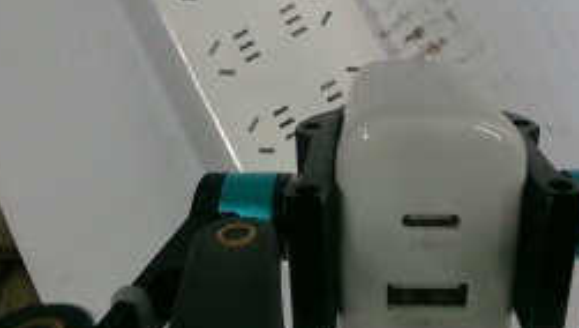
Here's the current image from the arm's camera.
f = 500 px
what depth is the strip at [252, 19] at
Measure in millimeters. around 238 mm
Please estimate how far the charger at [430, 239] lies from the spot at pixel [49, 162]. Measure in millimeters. around 258 mm
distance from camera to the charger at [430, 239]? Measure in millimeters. around 79 mm
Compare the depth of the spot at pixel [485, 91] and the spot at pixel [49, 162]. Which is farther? the spot at pixel [49, 162]
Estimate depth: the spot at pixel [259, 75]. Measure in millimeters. around 238 mm
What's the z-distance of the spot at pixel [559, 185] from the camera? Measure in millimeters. around 74 mm
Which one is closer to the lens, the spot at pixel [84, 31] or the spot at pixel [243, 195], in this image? the spot at pixel [243, 195]
